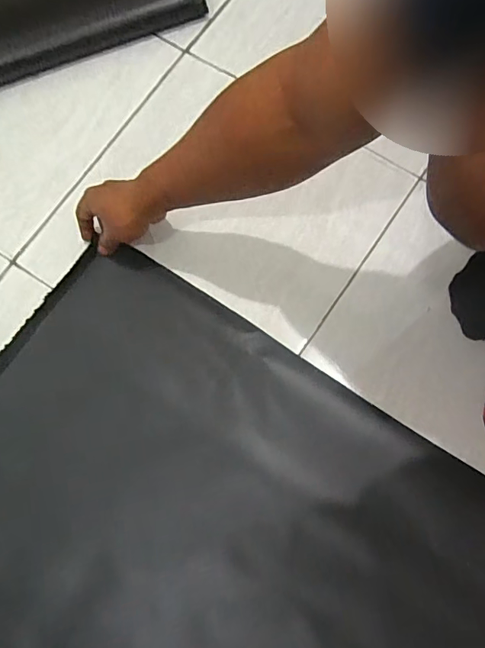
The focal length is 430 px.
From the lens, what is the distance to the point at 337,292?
0.549 metres

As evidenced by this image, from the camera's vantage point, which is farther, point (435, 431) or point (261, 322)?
point (261, 322)

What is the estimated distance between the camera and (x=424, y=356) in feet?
1.660

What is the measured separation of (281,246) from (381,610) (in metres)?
0.455

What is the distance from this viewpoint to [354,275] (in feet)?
1.813

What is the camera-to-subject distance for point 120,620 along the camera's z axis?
18.86 inches

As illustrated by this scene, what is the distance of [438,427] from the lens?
478 millimetres

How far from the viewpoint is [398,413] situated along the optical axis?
19.33 inches

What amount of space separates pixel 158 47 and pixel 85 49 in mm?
105

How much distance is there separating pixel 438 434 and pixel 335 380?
138 mm

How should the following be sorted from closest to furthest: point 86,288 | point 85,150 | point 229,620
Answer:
1. point 229,620
2. point 86,288
3. point 85,150

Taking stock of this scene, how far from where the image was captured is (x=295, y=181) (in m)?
0.398

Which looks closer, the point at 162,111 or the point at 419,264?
the point at 419,264

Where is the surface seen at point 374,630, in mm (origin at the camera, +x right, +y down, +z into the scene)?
(145, 335, 418)

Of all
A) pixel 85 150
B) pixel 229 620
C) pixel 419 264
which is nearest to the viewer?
pixel 229 620

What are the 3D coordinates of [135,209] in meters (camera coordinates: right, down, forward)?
(-0.110, -0.118, 0.502)

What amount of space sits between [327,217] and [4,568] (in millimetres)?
589

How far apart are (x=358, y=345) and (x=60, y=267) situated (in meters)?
0.409

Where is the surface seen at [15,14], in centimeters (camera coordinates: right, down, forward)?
(-31.7, -43.6, 72.5)

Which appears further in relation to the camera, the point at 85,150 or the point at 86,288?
the point at 85,150

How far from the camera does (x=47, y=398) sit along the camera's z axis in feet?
1.839

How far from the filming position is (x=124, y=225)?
1.752ft

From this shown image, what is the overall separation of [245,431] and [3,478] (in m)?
0.304
